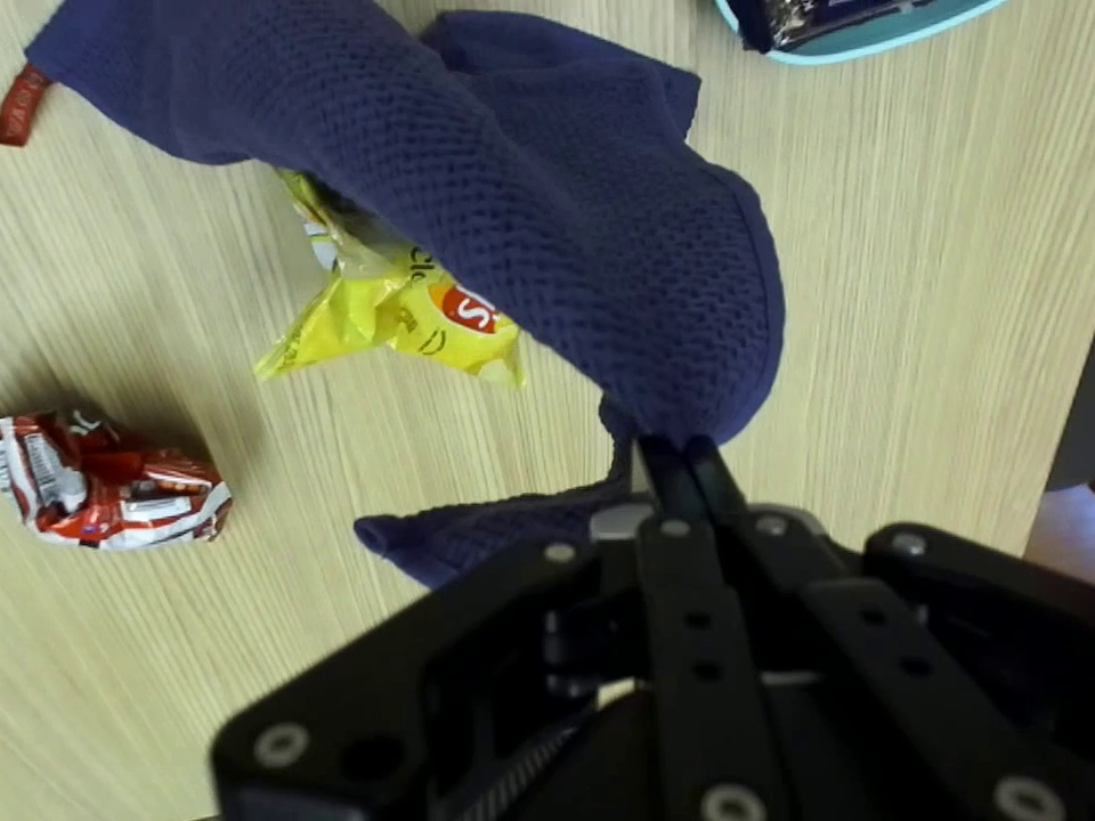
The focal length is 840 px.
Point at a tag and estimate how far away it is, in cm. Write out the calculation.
Location: (21, 105)
Edges: (4, 145), (36, 68)
Span in the image = sqrt((36 - 4)^2 + (145 - 68)^2) = 83 px
Physical span ≈ 4.0 cm
Distance = focal length * physical span / span in the image = 840 * 4.0 / 83 = 40.5 cm
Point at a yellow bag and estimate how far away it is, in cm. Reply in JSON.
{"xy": [456, 330], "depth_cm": 41.3}
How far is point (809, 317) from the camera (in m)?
0.513
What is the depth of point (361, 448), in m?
0.526
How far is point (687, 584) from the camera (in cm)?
10.6
